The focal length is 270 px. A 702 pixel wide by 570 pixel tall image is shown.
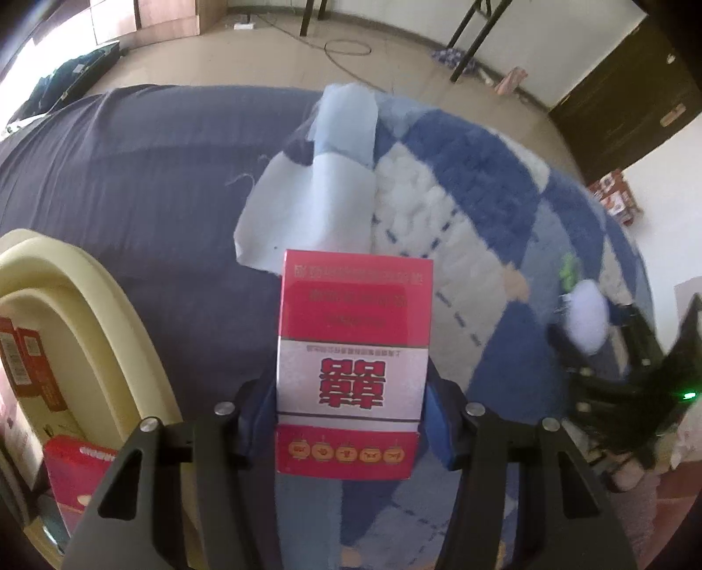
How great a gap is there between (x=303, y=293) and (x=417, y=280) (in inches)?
1.59

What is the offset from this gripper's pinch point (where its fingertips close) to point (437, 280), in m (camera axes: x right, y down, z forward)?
(0.047, -0.039, 0.005)

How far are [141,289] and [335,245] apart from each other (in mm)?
97

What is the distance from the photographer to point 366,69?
36.42 inches

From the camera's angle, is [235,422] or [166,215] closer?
[235,422]

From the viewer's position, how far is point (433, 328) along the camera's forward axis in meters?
0.130

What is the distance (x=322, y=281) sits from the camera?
9.4 centimetres

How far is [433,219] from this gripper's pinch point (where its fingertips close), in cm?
8.7

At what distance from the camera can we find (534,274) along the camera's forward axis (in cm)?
15.4

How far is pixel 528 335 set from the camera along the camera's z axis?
144 millimetres

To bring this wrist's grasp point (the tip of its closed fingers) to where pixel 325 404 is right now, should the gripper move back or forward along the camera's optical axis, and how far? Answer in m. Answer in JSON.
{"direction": "back", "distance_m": 0.039}

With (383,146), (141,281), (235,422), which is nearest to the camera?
(235,422)

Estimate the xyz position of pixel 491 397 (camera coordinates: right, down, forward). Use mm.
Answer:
(82, 63, 130)

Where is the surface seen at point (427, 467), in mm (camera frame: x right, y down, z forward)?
(42, 95, 116)

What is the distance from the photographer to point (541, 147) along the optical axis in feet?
3.871

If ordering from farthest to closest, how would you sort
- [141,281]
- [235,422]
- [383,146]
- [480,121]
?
[480,121] > [383,146] > [141,281] > [235,422]

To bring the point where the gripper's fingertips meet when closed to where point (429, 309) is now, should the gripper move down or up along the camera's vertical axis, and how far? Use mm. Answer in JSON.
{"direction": "up", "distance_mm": 27}

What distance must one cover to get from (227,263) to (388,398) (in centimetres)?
8.9

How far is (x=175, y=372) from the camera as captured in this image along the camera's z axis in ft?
0.327

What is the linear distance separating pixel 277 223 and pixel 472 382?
13.0cm

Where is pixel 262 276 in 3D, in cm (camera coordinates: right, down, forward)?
(-3.9, -0.5, 11.9)

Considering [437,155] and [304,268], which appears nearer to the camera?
[304,268]

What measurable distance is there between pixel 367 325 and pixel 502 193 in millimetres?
143

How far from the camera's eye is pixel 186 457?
0.201 ft

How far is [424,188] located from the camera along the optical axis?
142mm

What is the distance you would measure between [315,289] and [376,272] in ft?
0.072
